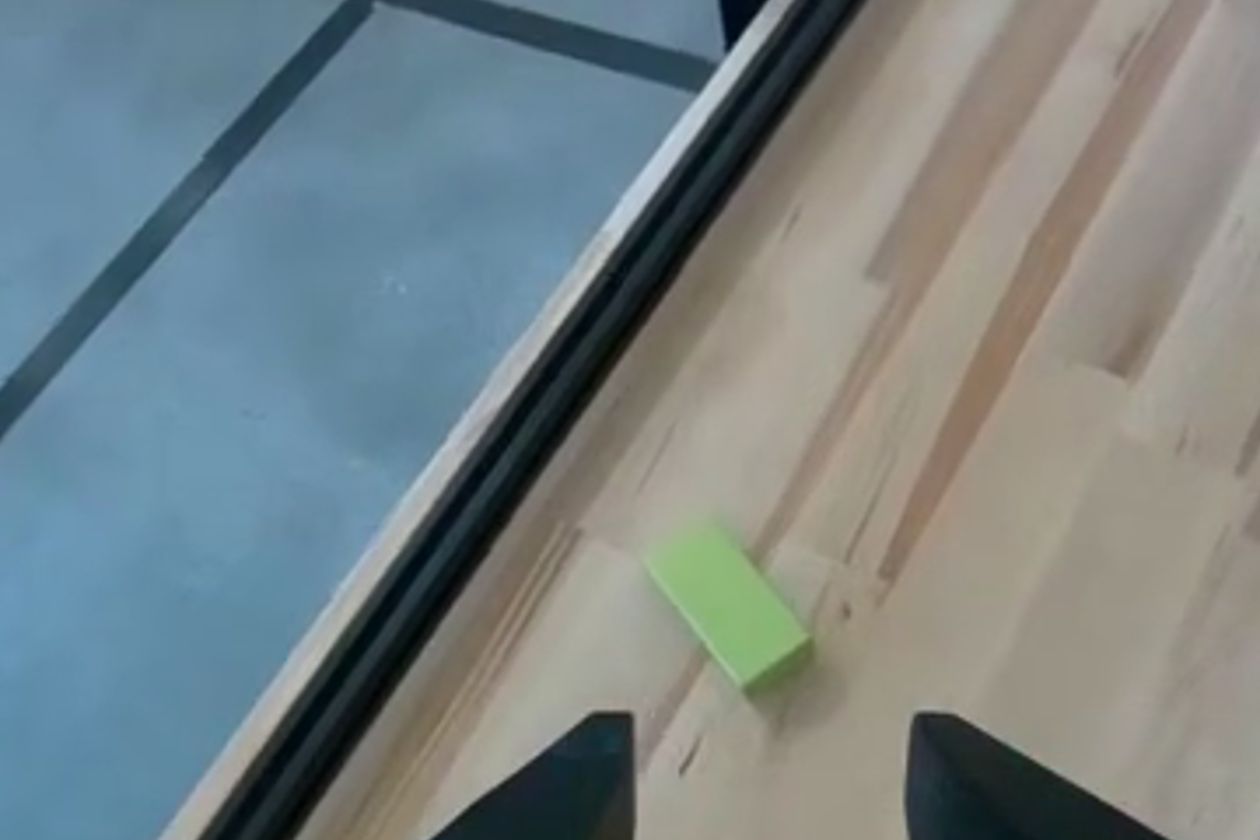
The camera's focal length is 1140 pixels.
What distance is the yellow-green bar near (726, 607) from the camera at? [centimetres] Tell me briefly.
Depth: 38.4 cm.
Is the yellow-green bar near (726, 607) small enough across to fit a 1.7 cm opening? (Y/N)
N
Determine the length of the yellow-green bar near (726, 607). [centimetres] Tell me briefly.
It comes to about 6.6 cm.
